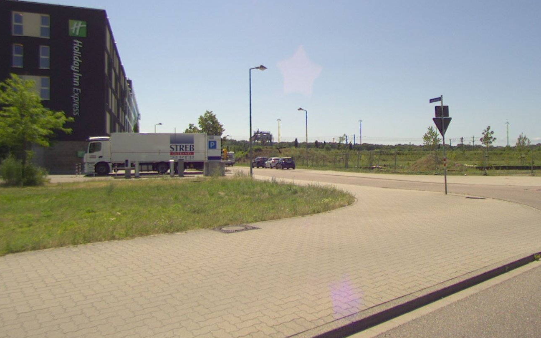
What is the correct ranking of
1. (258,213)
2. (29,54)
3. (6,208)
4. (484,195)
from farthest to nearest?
(29,54), (484,195), (6,208), (258,213)

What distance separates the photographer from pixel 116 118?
2316 inches

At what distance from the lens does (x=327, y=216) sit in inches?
363

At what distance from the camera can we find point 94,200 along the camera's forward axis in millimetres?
13429

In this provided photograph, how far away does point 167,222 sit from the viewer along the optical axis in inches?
302

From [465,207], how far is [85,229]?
9.54 m

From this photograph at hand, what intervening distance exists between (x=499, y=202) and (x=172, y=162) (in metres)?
23.0

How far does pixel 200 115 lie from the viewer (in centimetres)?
4125

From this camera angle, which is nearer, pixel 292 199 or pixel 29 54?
pixel 292 199

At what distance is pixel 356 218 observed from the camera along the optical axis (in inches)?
357

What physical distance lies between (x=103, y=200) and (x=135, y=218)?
4.54m

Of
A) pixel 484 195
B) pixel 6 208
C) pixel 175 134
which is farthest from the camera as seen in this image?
pixel 175 134

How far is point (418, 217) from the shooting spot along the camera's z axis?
9.28m

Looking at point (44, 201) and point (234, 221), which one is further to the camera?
point (44, 201)

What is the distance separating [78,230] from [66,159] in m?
39.5

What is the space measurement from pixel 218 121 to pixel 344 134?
29328 mm

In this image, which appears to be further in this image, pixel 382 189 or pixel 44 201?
pixel 382 189

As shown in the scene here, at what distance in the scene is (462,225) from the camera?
8.38 meters

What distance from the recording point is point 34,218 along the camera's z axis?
9378 millimetres

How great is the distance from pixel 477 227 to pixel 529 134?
70702 mm

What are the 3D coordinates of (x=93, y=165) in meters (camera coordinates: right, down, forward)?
(-13.34, -0.27, 31.93)

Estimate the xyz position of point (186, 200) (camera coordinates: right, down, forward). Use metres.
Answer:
(-2.63, 0.97, 13.25)

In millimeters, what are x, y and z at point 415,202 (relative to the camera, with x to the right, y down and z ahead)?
(4381, 974, 12311)
